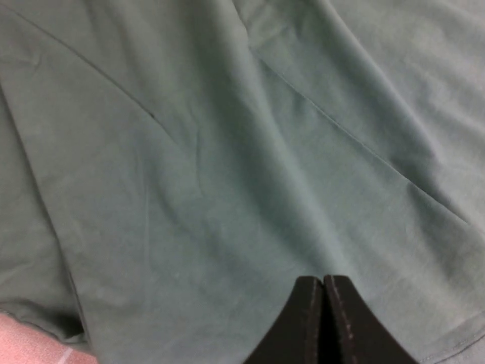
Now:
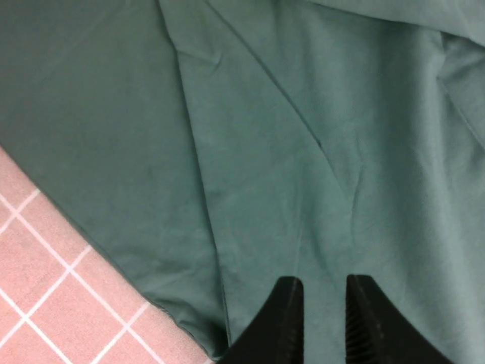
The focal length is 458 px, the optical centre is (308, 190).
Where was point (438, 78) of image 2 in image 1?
[250, 47]
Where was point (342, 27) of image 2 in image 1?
[156, 19]
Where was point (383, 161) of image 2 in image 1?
[216, 120]
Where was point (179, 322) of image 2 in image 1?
[21, 317]
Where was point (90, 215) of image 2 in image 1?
out of view
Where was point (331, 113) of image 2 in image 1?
[158, 88]
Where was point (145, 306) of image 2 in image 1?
out of view
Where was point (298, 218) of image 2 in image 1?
[142, 185]
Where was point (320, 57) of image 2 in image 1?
[140, 45]
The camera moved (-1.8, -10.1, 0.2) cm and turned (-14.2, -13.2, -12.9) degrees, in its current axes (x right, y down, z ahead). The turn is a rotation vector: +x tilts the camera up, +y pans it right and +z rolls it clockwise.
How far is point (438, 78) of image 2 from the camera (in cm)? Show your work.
Same point in image 1: (250, 47)
Lens distortion: small
Without the rotation = (250, 47) rotated by (14.2, 13.2, 12.9) degrees = (407, -90)
Parallax in y = -90 - 78 = -168 px
Pixels from centre = -90 - 190 = -280 px
Depth = (focal length · move down - pixels from centre · move ahead) / parallax = (458 · (-10.1) - (-280) · 0.2) / (-168) = (-4625.8 - (-56)) / (-168) = -4569.8 / (-168) = 27.2 cm
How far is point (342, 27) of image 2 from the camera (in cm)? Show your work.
Same point in image 1: (156, 19)
Lens distortion: small
Without the rotation = (156, 19) rotated by (14.2, 13.2, 12.9) degrees = (312, -138)
Parallax in y = -138 - 27 = -165 px
Pixels from centre = -138 - 190 = -328 px
Depth = (focal length · move down - pixels from centre · move ahead) / parallax = (458 · (-10.1) - (-328) · 0.2) / (-165) = (-4625.8 - (-65.6)) / (-165) = -4560.2 / (-165) = 27.6 cm
